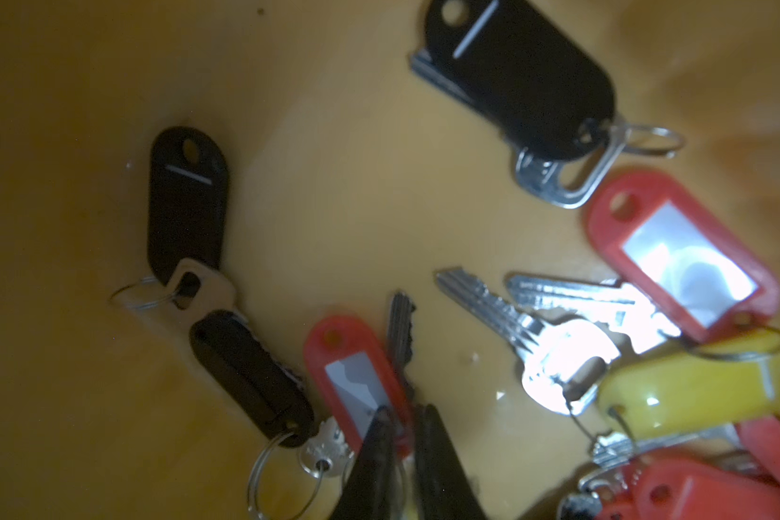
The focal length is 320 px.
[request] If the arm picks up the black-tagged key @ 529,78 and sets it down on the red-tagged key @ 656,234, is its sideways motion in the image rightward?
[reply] yes
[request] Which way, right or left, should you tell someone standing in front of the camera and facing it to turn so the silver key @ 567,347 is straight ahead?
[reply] left
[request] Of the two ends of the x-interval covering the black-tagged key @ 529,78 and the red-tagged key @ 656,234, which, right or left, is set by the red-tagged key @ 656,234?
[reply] right
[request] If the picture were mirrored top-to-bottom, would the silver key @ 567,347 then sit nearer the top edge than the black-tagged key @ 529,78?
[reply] yes
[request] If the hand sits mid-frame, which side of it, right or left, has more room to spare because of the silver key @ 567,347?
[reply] left
